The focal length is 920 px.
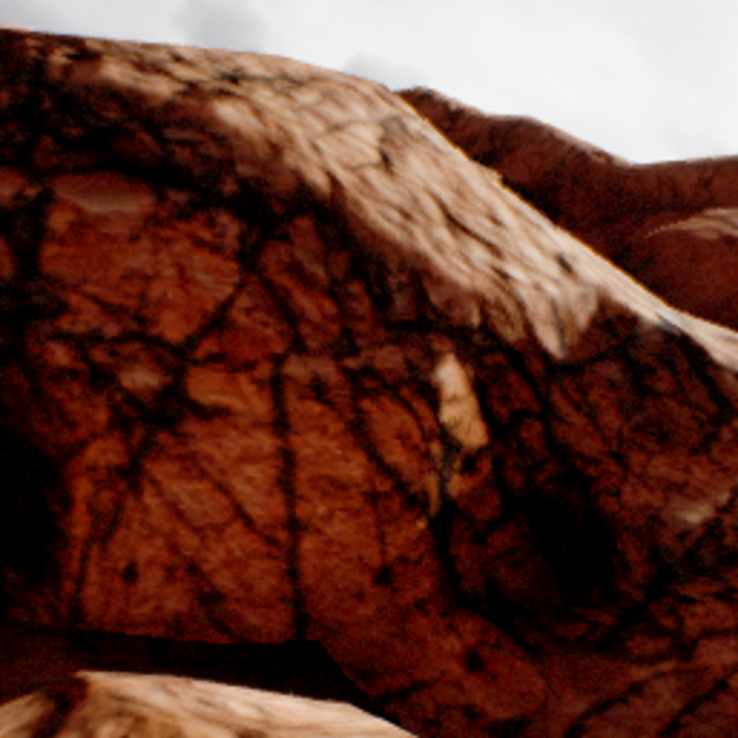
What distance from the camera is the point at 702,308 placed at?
51.1ft

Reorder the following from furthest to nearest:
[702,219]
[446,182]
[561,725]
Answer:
[702,219] > [446,182] > [561,725]

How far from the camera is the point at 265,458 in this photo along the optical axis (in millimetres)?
8149

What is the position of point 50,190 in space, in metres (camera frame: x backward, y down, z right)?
(-8.70, -1.51, -2.81)

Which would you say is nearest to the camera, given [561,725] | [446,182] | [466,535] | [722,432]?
[561,725]

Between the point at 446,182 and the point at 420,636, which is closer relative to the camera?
the point at 420,636

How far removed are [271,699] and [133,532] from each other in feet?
6.41

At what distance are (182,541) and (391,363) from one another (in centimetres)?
248

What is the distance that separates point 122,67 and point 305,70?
272 centimetres

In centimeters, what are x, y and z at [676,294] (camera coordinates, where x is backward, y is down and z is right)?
(-1634, -124, 546)

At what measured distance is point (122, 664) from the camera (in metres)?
7.24

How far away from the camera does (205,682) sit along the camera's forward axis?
23.8ft

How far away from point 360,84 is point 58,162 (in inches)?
167

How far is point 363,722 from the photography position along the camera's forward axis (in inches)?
264

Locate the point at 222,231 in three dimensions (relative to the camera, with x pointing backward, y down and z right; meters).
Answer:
(-8.80, -1.20, -1.31)

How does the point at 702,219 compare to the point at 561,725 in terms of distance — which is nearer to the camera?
the point at 561,725

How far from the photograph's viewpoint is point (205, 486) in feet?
26.5

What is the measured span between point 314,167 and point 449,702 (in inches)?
207

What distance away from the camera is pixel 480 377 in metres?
8.91

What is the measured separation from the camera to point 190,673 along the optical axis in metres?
7.42

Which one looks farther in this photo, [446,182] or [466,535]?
[446,182]

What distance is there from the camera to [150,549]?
26.3ft

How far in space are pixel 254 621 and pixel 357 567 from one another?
3.44 ft
